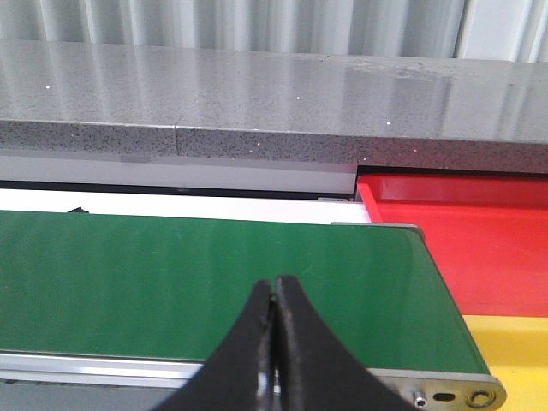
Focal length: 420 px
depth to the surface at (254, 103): 59.7 centimeters
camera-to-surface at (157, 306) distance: 26.8 centimeters
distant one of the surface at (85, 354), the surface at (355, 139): the surface at (355, 139)
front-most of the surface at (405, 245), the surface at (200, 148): the surface at (405, 245)
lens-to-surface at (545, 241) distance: 47.3 centimeters
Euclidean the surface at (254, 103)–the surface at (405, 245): 33.8 centimeters
